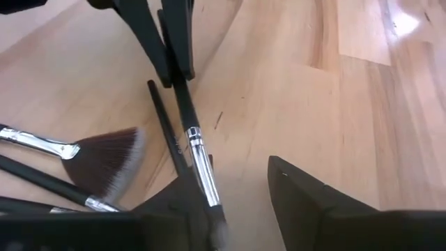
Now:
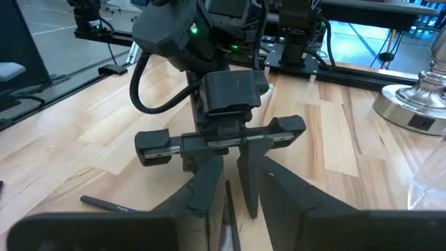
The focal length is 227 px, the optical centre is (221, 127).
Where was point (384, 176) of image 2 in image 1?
[429, 64]
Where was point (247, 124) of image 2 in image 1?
out of view
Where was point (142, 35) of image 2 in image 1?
moved
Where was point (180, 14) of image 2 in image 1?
moved
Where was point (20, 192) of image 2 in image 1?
out of view
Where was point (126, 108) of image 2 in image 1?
out of view
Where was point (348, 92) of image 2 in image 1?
out of view
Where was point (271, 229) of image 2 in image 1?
on the gripper
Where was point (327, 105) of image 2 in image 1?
out of view
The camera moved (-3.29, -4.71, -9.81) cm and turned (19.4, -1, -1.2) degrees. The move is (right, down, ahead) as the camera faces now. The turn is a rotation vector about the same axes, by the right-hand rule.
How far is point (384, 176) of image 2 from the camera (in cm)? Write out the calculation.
Same point in image 1: (429, 64)
Lens distortion: small
With the camera's turn undone = (429, 64) rotated by (-19.4, 1, 1.2) degrees = (430, 146)
Shift in x = 430 - 384 = 46 px
Pixels from centre = 430 - 221 = 209 px
Depth = (focal length · move right - pixels from centre · move ahead) / shift = (227 · (-3.29) - 209 · (-9.81)) / 46 = (-746.83 - (-2050.29)) / 46 = 1303.46 / 46 = 28.3 cm
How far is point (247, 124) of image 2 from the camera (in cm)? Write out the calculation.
Same point in image 1: out of view, so can't triangulate
Estimated depth ≈ 35.8 cm
